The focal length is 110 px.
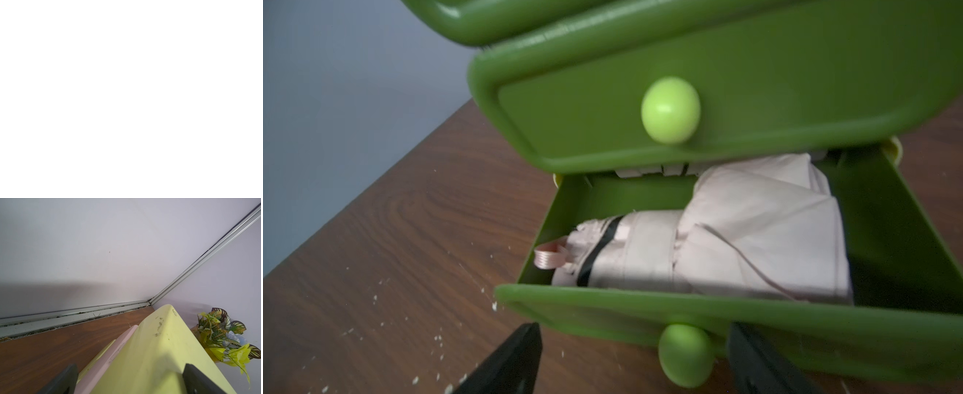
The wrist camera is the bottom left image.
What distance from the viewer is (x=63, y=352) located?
0.241 m

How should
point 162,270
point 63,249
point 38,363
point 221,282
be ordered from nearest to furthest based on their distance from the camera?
1. point 63,249
2. point 38,363
3. point 162,270
4. point 221,282

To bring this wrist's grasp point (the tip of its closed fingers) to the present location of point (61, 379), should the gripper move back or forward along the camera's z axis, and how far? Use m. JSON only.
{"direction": "back", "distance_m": 0.023}

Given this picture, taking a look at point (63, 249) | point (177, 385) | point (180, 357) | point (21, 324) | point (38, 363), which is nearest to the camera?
point (177, 385)

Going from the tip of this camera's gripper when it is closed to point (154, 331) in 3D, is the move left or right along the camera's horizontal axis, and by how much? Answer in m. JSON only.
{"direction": "right", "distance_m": 0.028}

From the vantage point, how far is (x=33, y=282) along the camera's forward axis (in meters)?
0.192

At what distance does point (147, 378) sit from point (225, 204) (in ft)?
1.481

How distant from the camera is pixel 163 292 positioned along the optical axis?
70.4 centimetres

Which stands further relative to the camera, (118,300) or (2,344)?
(118,300)

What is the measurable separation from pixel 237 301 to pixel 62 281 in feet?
2.290

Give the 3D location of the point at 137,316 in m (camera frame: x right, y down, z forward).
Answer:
(0.032, 0.093, 0.521)

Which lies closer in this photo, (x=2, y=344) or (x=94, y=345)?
(x=2, y=344)

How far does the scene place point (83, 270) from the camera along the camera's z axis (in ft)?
0.765

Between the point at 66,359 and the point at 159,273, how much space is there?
0.412 m

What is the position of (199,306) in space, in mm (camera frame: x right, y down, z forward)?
(375, 56, 603)

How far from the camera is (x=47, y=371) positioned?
20.4cm

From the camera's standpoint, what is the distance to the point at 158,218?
0.753ft

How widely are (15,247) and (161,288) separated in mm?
643

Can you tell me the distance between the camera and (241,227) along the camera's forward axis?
1.619 ft

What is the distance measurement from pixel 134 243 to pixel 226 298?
55.1cm

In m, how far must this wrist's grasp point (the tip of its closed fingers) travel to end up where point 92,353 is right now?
0.231

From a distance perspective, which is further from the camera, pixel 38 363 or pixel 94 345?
pixel 94 345

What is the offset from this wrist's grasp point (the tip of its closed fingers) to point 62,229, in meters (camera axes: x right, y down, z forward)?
(-0.091, -0.141, 0.062)

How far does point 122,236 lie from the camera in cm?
21.7

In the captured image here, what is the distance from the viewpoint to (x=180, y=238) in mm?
337

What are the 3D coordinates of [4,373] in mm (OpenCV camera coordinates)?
(-210, 120, 169)

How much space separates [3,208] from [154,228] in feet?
0.747
